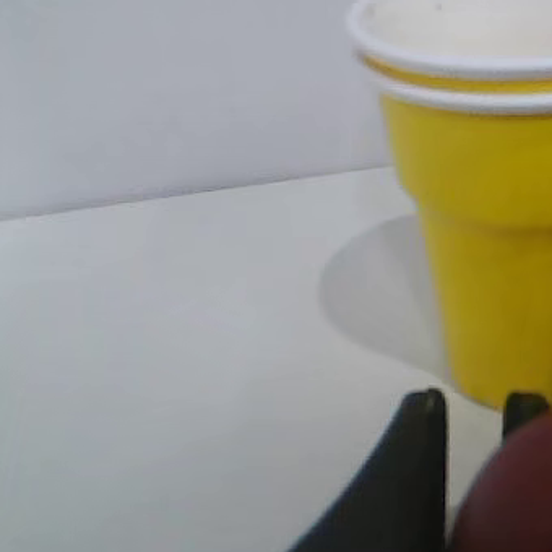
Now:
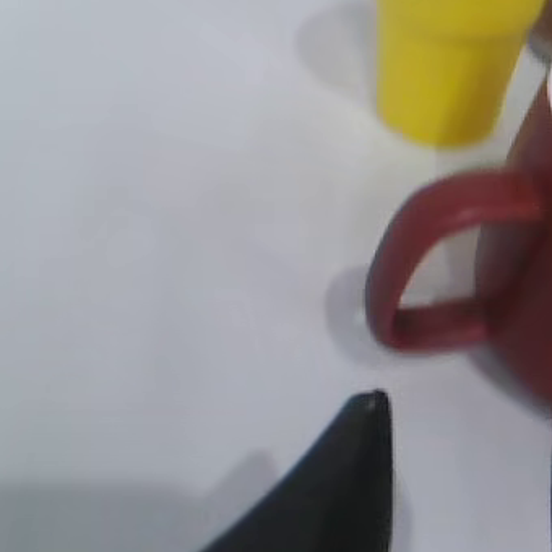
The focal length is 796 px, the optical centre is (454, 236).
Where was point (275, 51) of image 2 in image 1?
[286, 314]
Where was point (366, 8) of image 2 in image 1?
[410, 225]
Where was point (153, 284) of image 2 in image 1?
out of view
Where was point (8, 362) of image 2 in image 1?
out of view
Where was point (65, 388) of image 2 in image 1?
out of view
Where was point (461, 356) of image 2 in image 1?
out of view
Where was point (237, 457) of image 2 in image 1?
out of view
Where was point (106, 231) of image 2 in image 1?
out of view
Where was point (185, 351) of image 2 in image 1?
out of view
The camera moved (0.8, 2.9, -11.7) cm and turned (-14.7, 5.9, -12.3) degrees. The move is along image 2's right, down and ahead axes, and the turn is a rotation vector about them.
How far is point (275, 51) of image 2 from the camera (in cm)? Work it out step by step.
Same point in image 1: (286, 314)
Lens distortion: small
Without the rotation = (286, 314) rotated by (14.7, -5.9, 12.3) degrees = (204, 61)
Shift in x = 204 − 275 = -71 px
Pixels from centre = 204 − 454 = -250 px
Depth = (focal length × move right − pixels from centre × move ahead) ÷ shift = (796 × 0.8 − (-250) × (-11.7)) ÷ (-71) = (636.8 − 2925) ÷ (-71) = -2288.2 ÷ (-71) = 32.2 cm
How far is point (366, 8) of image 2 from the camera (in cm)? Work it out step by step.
Same point in image 1: (410, 225)
Lens distortion: small
Without the rotation = (410, 225) rotated by (14.7, -5.9, 12.3) degrees = (350, -3)
Shift in x = 350 − 366 = -16 px
Pixels from centre = 350 − 454 = -104 px
Depth = (focal length × move right − pixels from centre × move ahead) ÷ shift = (796 × 0.8 − (-104) × (-11.7)) ÷ (-16) = (636.8 − 1216.8) ÷ (-16) = -580 ÷ (-16) = 36.2 cm
